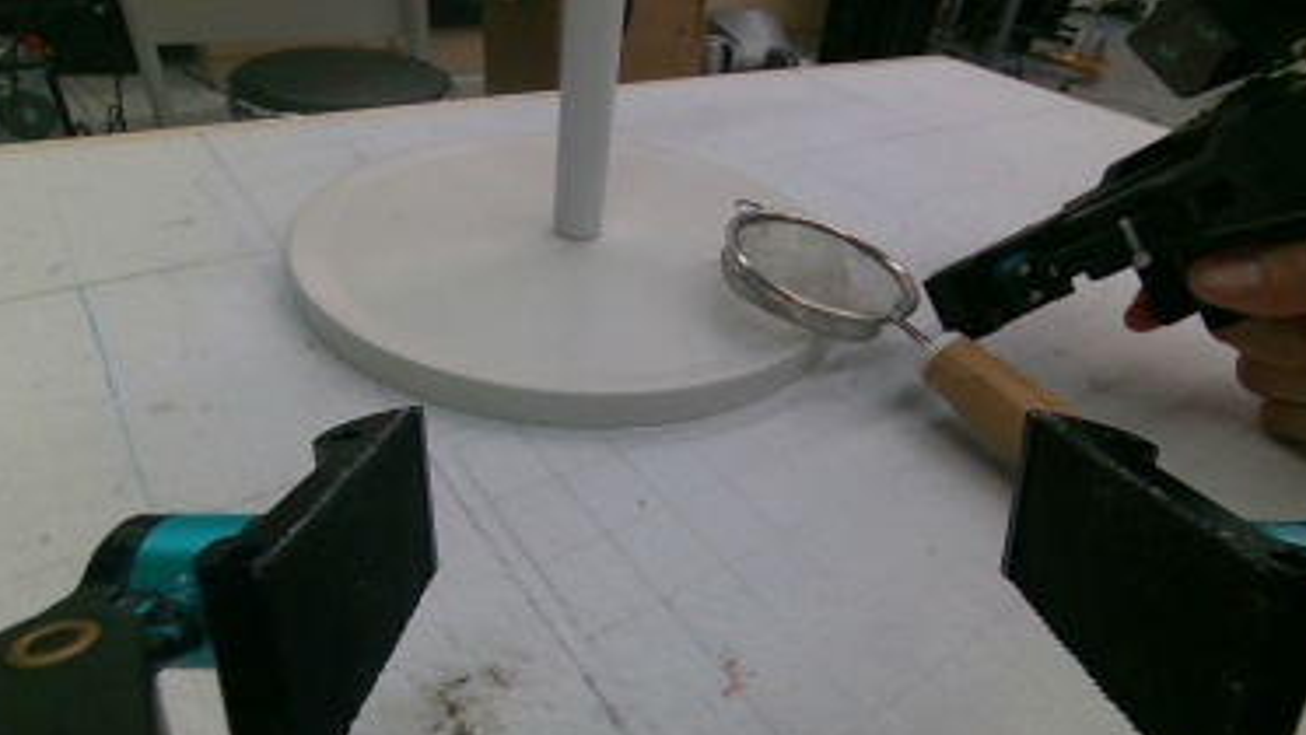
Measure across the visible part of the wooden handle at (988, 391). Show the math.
Physical size ~ 1.9 cm
Edge pixels: (964, 416), (1011, 369)
Size in pixels = sqrt((1011 - 964)**2 + (416 - 369)**2) = 66 px
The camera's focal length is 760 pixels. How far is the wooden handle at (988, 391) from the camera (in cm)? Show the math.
Depth = focal length * physical size / size in pixels = 760 * 1.9 / 66 = 21.9 cm
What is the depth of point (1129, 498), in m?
0.079
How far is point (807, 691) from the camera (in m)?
0.163
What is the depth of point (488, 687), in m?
0.155
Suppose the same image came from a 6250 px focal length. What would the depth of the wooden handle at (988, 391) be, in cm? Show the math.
Depth = focal length * physical size / size in pixels = 6250 * 1.9 / 66 = 179.9 cm
